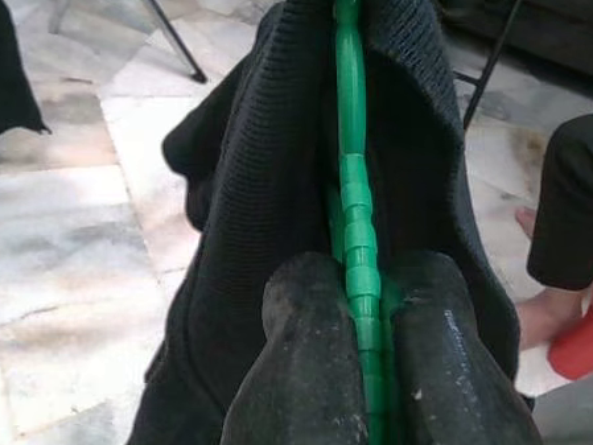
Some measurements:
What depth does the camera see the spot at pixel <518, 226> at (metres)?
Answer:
~1.111 metres
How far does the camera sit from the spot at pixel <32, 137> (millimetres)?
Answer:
~1113 millimetres
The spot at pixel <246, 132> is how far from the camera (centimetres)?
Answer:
~10.5 centimetres
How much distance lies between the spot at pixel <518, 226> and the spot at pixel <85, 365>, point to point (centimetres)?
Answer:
~87.7 centimetres
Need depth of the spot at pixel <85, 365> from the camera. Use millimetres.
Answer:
~834 millimetres
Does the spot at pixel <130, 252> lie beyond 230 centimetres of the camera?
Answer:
no
